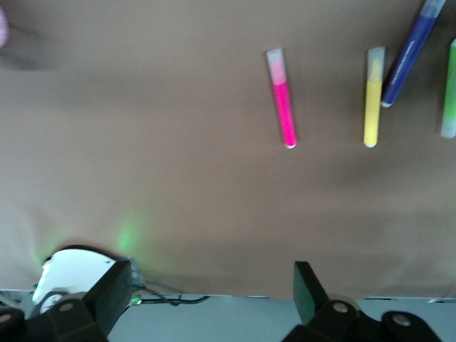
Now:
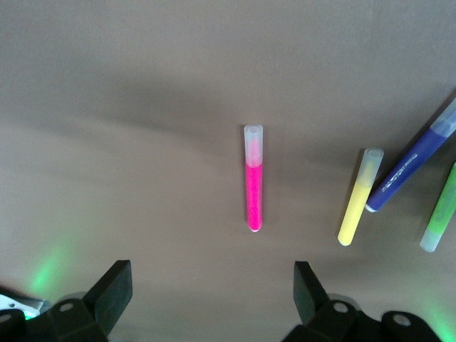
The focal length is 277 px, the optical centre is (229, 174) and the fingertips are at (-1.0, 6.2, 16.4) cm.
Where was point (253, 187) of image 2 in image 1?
[283, 104]
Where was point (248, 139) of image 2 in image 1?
[271, 62]
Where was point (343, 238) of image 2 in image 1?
[368, 140]
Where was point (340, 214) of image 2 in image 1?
[361, 115]
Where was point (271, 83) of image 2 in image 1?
[281, 10]
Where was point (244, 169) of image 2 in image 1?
[272, 90]
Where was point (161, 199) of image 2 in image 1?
[211, 135]
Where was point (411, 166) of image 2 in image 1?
[411, 53]
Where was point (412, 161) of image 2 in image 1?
[410, 48]
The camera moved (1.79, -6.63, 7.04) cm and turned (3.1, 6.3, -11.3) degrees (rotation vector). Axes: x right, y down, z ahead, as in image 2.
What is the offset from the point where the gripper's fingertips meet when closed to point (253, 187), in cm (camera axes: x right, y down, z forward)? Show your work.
In image 1: (283, 104)
Lens distortion: small
Without the rotation = (283, 104) rotated by (-3.1, -6.3, 11.3) degrees = (262, 129)
Disparity in y = 129 - 187 = -58 px
Pixels from centre = 129 - 174 = -45 px
Depth = (focal length * move down - pixels from centre * move ahead) / disparity = (277 * (-6.63) - (-45) * 7.04) / (-58) = (-1836.51 - (-316.8)) / (-58) = -1519.71 / (-58) = 26.2 cm
Right of the camera = (x - centre x) * depth / focal length = (253 - 229) * 26.2 / 277 = 2.3 cm
Down from the camera = (y - centre y) * depth / focal length = (187 - 174) * 26.2 / 277 = 1.2 cm
Offset = (right, down, depth) - fingertips = (2.3, 1.2, 26.2) - (-1.0, 6.2, 16.4) = (3.3, -5.0, 9.8) cm
Would the fingertips close on that exact spot? no
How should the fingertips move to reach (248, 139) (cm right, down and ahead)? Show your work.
In image 1: (271, 62)
Lens distortion: small
Without the rotation = (271, 62) rotated by (-3.1, -6.3, 11.3) degrees = (259, 87)
Disparity in y = 87 - 139 = -52 px
Pixels from centre = 87 - 174 = -87 px
Depth = (focal length * move down - pixels from centre * move ahead) / disparity = (277 * (-6.63) - (-87) * 7.04) / (-52) = (-1836.51 - (-612.48)) / (-52) = -1224.03 / (-52) = 23.5 cm
Right of the camera = (x - centre x) * depth / focal length = (248 - 229) * 23.5 / 277 = 1.6 cm
Down from the camera = (y - centre y) * depth / focal length = (139 - 174) * 23.5 / 277 = -3.0 cm
Offset = (right, down, depth) - fingertips = (1.6, -3.0, 23.5) - (-1.0, 6.2, 16.4) = (2.6, -9.2, 7.1) cm
Would the fingertips close on that exact spot? no
